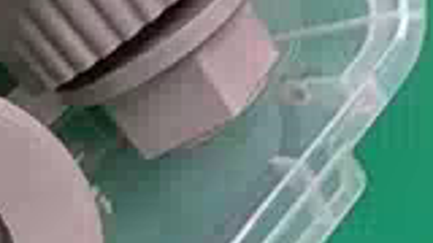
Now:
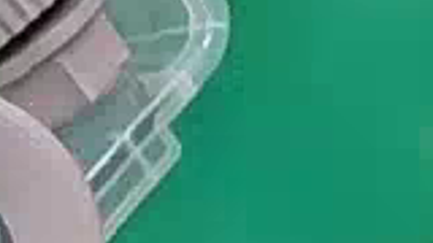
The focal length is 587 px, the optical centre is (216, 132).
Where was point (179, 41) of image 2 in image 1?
[353, 37]
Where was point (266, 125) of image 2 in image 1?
[403, 151]
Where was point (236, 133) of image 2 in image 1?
[370, 161]
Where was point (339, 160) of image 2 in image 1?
out of view
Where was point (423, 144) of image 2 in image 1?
out of view
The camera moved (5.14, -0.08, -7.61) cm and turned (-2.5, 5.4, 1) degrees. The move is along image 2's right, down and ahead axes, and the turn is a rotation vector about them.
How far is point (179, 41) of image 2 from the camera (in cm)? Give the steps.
Match in image 1: (353, 37)
Lens distortion: small
Corrected for the turn = (353, 37) rotated by (2.5, -5.4, -1) degrees = (295, 10)
Parallax in x = 295 - 179 = 116 px
Pixels from centre = 295 - 216 = 79 px
Depth = (focal length * move right - pixels from centre * move ahead) / parallax = (587 * 5.14 - 79 * (-7.61)) / 116 = (3017.18 - (-601.19)) / 116 = 3618.37 / 116 = 31.2 cm
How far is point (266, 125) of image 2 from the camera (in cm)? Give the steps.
Match in image 1: (403, 151)
Lens distortion: small
Corrected for the turn = (403, 151) rotated by (2.5, -5.4, -1) degrees = (344, 123)
Parallax in x = 344 - 266 = 78 px
Pixels from centre = 344 - 216 = 128 px
Depth = (focal length * move right - pixels from centre * move ahead) / parallax = (587 * 5.14 - 128 * (-7.61)) / 78 = (3017.18 - (-974.08)) / 78 = 3991.26 / 78 = 51.2 cm
